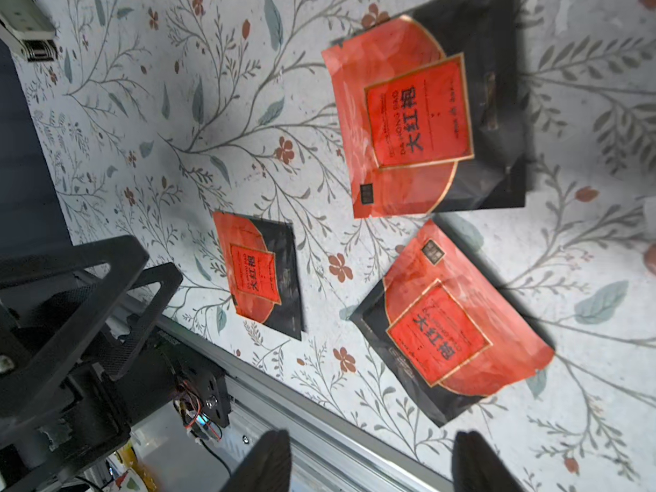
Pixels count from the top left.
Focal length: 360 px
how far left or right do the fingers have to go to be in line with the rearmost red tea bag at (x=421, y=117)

1.9cm right

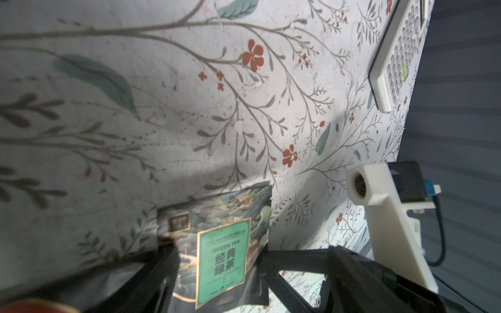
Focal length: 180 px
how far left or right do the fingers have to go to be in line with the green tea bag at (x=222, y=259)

1.9cm left

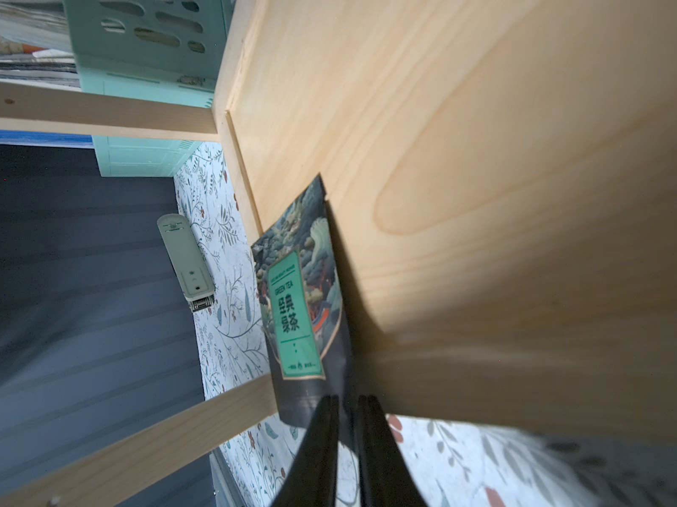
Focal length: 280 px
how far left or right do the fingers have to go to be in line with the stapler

21.2cm left

